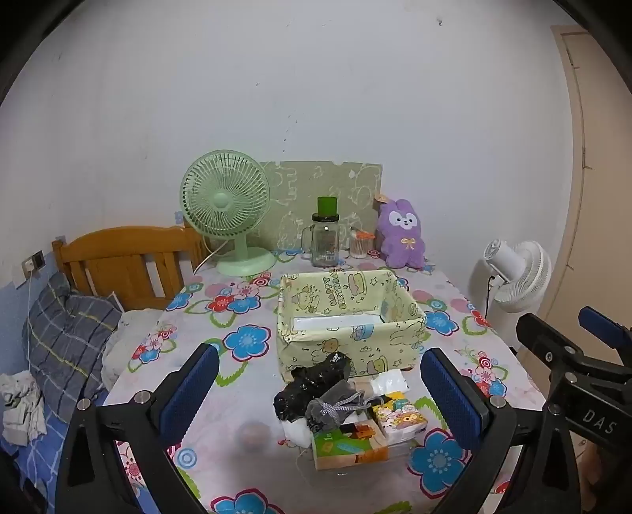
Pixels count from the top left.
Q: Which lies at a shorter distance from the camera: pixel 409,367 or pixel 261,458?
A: Going with pixel 261,458.
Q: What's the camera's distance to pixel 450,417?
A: Depth: 7.2 cm.
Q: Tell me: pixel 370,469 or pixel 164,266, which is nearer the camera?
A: Looks like pixel 370,469.
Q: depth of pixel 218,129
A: 59.6 cm or so.
